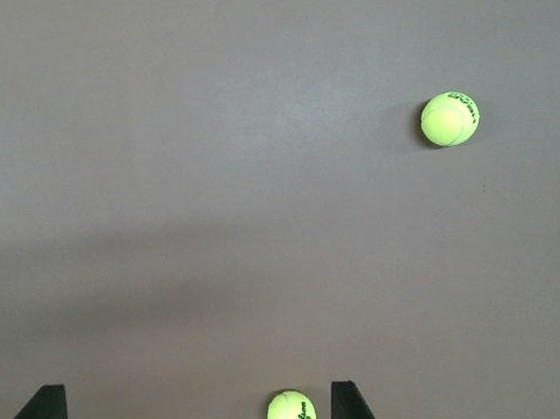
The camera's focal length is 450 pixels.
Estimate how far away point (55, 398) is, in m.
0.150
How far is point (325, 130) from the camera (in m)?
0.603
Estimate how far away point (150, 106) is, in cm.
60.4
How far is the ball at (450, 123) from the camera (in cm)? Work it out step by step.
Physical span: about 6.4 cm
Edge pixels: (450, 92), (450, 145)
Apparent span = 145 - 92 = 53 px
Distance = focal length * physical span / apparent span = 450 * 6.4 / 53 = 54.3 cm
